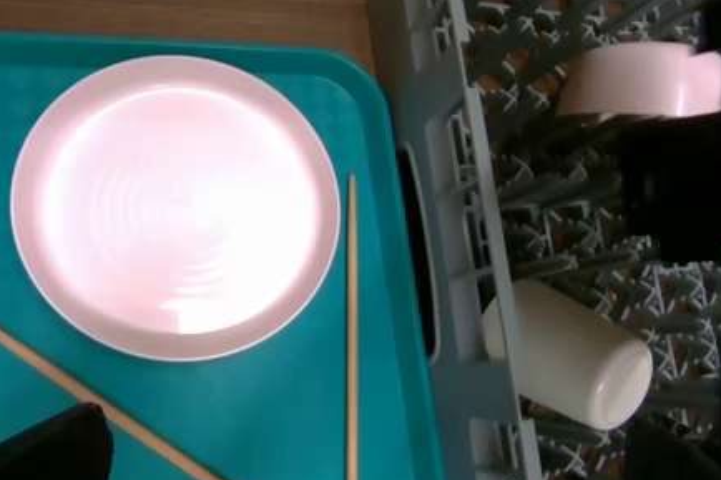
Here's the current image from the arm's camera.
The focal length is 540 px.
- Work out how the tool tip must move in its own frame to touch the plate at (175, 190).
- 4.8 inches to the left / 1.8 inches down / 9.7 inches forward
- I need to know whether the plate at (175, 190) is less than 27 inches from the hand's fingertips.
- yep
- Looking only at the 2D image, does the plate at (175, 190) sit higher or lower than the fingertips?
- higher
